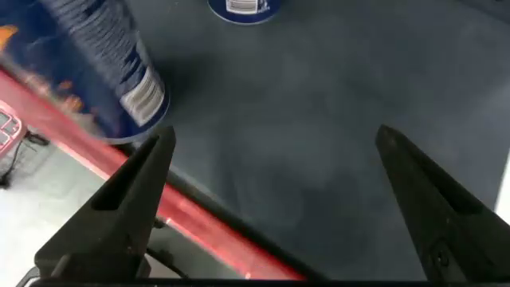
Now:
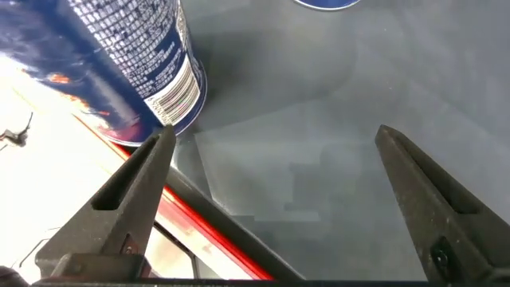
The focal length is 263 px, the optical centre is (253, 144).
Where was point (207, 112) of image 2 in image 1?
[171, 112]
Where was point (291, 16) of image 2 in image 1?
[233, 37]
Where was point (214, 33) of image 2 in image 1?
[174, 55]
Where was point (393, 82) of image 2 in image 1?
[313, 79]
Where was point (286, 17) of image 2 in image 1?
[229, 39]
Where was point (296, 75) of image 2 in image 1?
[239, 80]
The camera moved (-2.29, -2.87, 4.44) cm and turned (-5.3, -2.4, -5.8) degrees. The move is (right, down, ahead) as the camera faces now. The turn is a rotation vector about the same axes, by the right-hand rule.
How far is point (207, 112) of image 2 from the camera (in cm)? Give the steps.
In image 1: (171, 112)
Lens distortion: small
Corrected for the turn = (171, 112) rotated by (5.3, 2.4, 5.8) degrees = (187, 80)
Parallax in y = 80 - 112 = -32 px
Pixels from centre = 80 - 144 = -64 px
Depth = (focal length * move down - pixels from centre * move ahead) / parallax = (263 * (-2.87) - (-64) * 4.44) / (-32) = (-754.81 - (-284.16)) / (-32) = -470.65 / (-32) = 14.7 cm
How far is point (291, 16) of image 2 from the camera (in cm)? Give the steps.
In image 1: (233, 37)
Lens distortion: small
Corrected for the turn = (233, 37) rotated by (5.3, 2.4, 5.8) degrees = (256, 7)
Parallax in x = 256 - 291 = -35 px
Pixels from centre = 256 - 253 = 3 px
Depth = (focal length * move right - pixels from centre * move ahead) / parallax = (263 * (-2.29) - 3 * 4.44) / (-35) = (-602.27 - 13.32) / (-35) = -615.59 / (-35) = 17.6 cm
